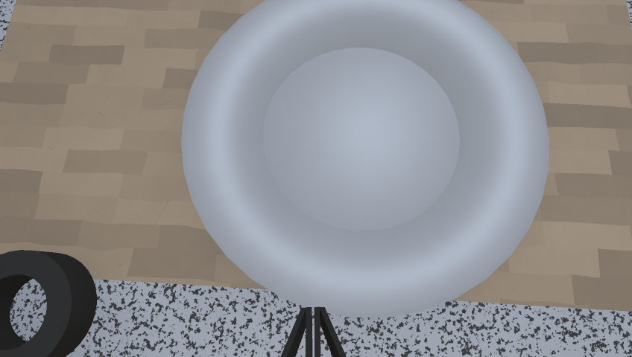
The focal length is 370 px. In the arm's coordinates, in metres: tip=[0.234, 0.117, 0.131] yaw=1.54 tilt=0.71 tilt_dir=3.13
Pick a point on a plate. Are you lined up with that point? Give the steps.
Plate: at (365, 151)
Where the gripper would land, going straight down: (316, 304)
Offset right in the picture ≈ 0.028 m
Offset up in the picture ≈ 0.076 m
Picture right, in the arm's axes = (cos(yaw), sin(yaw)) = (cos(1.54), sin(1.54)) = (0.031, 1.000)
Picture up, in the arm's axes = (-sin(yaw), cos(yaw)) = (-1.000, 0.031)
Move = offset right × picture right + offset up × picture up = 0.028 × (0.031, 1.000) + 0.076 × (-1.000, 0.031) = (-0.075, 0.030) m
New position = tip + move = (0.234, 0.117) + (-0.075, 0.030) = (0.159, 0.147) m
Distance to move = √((-0.075)² + 0.030²) = 0.081 m
Lined up (within 0.02 m)? 0.081 ≥ 0.02, so no
